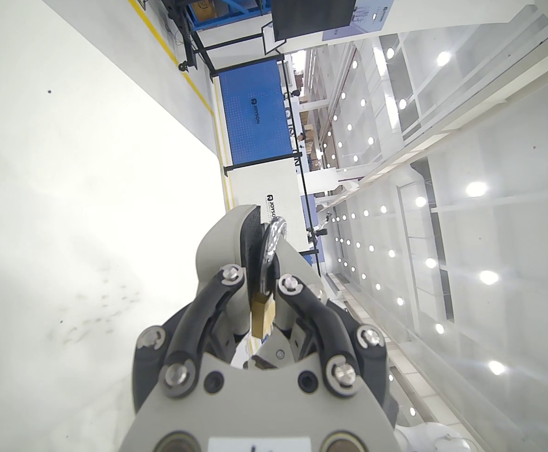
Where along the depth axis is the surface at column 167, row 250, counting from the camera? 37.9 cm
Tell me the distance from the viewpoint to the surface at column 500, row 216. 543.4 cm
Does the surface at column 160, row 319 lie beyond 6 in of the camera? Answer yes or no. Yes
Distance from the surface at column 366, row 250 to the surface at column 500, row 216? 519.4 cm
